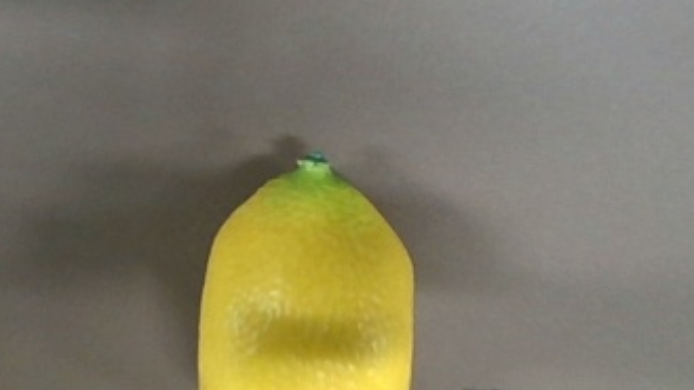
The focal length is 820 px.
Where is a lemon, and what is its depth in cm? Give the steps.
Pixel: (306, 294)
Edge pixels: (201, 320), (412, 320)
Apparent span = 412 − 201 = 211 px
Actual span ≈ 5.4 cm
Distance = focal length × actual span / apparent span = 820 × 5.4 / 211 = 21.0 cm
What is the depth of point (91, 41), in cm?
24.2
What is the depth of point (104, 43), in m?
0.242
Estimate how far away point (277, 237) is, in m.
0.207
